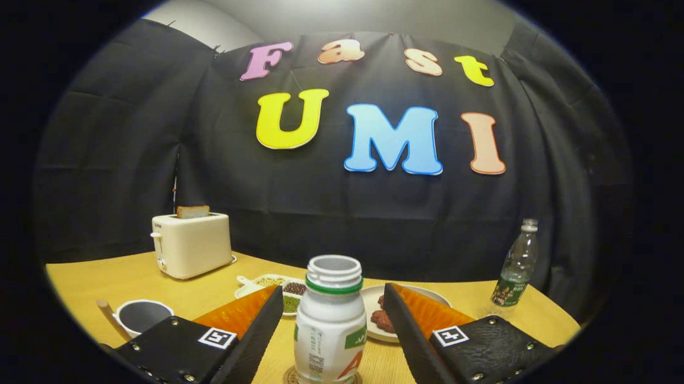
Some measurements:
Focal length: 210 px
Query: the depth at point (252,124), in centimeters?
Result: 84.0
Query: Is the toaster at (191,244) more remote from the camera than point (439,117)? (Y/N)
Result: N
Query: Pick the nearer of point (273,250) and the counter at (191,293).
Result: counter at (191,293)
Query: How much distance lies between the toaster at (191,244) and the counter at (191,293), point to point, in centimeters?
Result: 14.7
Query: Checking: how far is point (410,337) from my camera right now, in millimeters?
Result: 76
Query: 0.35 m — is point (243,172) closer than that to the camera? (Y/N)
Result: N
